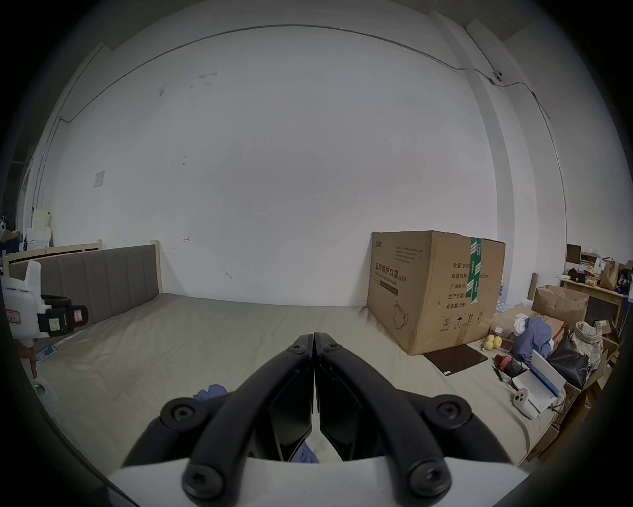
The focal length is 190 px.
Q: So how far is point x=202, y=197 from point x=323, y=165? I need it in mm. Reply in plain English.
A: The segment joining point x=202, y=197 and point x=323, y=165 has a length of 830 mm.
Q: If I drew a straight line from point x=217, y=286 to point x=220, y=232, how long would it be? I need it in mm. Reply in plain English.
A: The straight-line distance between point x=217, y=286 and point x=220, y=232 is 359 mm.
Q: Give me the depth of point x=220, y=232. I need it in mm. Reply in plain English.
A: The camera is separated from point x=220, y=232 by 1105 mm.
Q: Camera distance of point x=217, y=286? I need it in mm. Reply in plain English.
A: From the look of it, point x=217, y=286 is 1135 mm from the camera.
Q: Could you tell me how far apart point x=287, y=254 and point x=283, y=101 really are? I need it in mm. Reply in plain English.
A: Point x=287, y=254 and point x=283, y=101 are 1104 mm apart.
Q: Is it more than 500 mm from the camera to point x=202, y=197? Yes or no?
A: yes
